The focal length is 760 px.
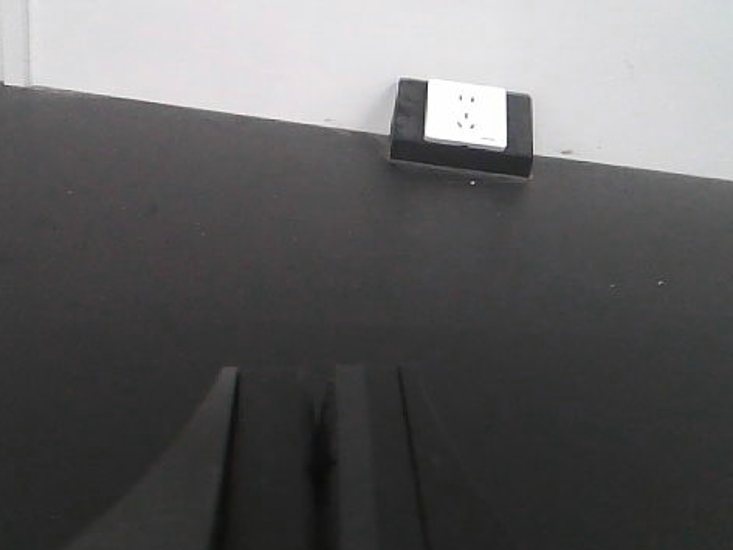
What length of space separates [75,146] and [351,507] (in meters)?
0.69

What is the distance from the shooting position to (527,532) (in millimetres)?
365

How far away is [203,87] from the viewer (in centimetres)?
85.3

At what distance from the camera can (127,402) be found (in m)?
0.40

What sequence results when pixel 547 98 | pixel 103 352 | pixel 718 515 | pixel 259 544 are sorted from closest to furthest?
pixel 259 544
pixel 718 515
pixel 103 352
pixel 547 98

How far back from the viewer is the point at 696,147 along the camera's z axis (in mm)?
886

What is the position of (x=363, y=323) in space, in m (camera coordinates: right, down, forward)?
(-0.002, 0.031, 0.502)

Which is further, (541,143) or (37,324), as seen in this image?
(541,143)

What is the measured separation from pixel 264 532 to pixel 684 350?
50.6 cm

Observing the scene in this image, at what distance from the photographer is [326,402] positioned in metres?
0.11

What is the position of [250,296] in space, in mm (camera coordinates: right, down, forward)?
(-78, 15, 510)

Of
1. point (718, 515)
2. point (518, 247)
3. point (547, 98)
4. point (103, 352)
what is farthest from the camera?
point (547, 98)

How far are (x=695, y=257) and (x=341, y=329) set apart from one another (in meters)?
0.36

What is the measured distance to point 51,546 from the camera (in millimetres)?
308

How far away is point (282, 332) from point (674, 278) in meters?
0.34

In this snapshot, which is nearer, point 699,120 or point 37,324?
point 37,324

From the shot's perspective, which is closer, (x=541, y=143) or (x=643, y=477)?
(x=643, y=477)

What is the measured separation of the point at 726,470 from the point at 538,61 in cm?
53.3

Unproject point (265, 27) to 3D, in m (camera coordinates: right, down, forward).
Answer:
(-0.110, -0.272, 0.821)

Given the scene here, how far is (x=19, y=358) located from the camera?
41.1 cm

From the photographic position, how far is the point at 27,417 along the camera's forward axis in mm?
373

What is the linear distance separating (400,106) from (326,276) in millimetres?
335

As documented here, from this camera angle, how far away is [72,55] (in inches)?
32.76
